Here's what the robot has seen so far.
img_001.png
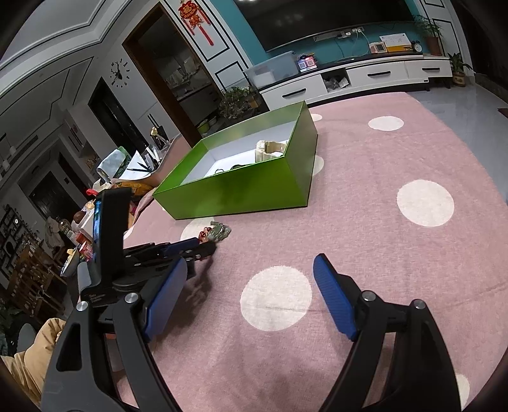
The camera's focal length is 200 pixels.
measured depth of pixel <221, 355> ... 0.145 m
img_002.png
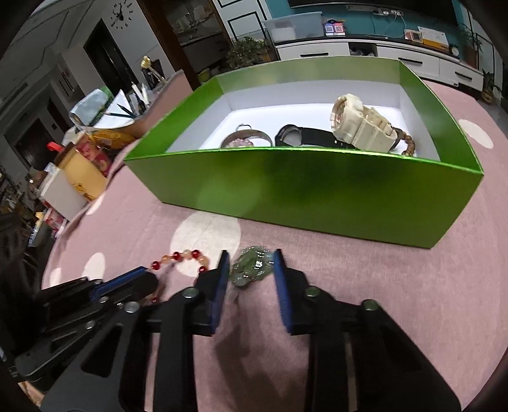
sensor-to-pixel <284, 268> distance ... 0.100 m
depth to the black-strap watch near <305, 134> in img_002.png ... 0.177 m
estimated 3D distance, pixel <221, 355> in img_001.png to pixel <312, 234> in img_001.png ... 0.157 m
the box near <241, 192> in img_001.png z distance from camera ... 0.254 m
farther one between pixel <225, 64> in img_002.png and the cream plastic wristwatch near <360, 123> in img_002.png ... Pixel <225, 64> in img_002.png
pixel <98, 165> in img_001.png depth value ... 3.199 m
